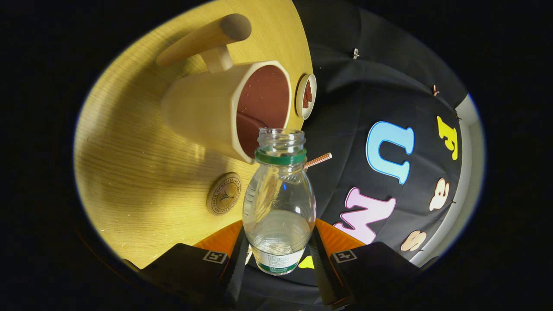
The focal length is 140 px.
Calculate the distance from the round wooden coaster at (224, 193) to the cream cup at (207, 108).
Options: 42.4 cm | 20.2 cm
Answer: 20.2 cm
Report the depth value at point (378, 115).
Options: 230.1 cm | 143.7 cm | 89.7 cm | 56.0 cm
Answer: 56.0 cm
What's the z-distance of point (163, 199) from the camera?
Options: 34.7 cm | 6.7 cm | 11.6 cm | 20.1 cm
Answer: 11.6 cm
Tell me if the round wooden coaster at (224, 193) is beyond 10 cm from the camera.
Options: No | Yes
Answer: Yes
